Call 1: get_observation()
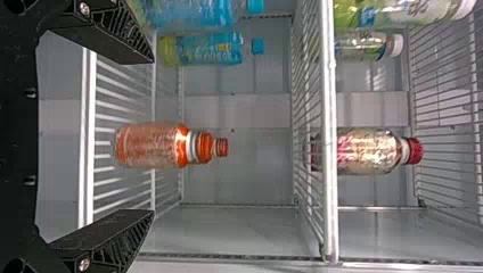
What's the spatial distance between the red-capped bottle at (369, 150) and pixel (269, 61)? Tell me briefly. Around 39.9 centimetres, point to point.
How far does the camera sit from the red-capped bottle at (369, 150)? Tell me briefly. 31.3 centimetres from the camera.
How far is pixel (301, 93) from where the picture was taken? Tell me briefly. Roughly 50.1 centimetres from the viewpoint.
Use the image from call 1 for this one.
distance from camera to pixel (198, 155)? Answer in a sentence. I'd say 34.2 centimetres.
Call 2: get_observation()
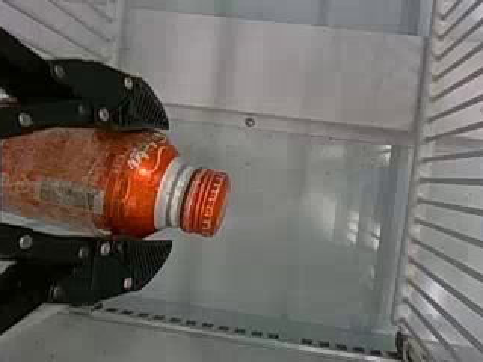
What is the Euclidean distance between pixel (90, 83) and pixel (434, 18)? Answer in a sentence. My estimate is 27.0 centimetres.
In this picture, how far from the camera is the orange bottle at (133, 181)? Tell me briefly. Looks like 15.1 centimetres.
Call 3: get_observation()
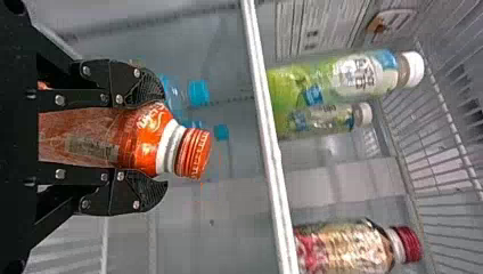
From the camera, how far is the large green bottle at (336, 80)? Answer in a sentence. The large green bottle at (336, 80) sits about 27.3 centimetres away.
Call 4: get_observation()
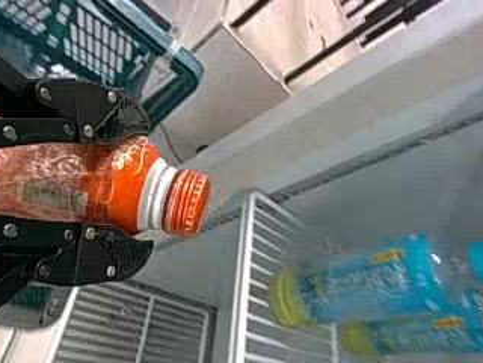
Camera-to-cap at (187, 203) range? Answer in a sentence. The cap at (187, 203) sits about 15.9 centimetres away.
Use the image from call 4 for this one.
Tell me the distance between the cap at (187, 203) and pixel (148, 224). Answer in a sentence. I get 2.1 centimetres.
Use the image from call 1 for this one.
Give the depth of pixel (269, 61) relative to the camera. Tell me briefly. Close to 63.9 centimetres.
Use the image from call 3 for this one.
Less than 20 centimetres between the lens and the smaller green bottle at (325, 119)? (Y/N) N.
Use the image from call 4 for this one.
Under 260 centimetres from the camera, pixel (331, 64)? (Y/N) Y.
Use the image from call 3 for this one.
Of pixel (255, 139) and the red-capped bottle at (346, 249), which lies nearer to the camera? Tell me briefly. The red-capped bottle at (346, 249), it seems.
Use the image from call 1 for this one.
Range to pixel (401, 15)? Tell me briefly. Roughly 29.9 centimetres from the viewpoint.
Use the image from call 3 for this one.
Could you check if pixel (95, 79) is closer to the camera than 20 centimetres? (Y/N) Y.
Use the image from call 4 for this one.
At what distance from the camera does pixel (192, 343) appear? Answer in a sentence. The depth is 78.2 centimetres.
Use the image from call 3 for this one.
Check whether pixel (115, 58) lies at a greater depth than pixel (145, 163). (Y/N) Y.
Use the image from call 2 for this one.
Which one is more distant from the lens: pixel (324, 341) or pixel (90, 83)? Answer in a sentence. Pixel (324, 341) is further.
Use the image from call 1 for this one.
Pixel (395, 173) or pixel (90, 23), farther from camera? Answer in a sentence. It would be pixel (395, 173).
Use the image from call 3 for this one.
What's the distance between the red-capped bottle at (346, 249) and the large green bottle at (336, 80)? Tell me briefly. roughly 17.6 centimetres
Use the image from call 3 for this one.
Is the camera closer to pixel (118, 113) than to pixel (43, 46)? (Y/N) N.
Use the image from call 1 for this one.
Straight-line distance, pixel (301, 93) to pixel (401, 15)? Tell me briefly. Close to 22.5 centimetres.
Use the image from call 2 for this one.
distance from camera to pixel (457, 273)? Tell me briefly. Estimated at 27.9 centimetres.
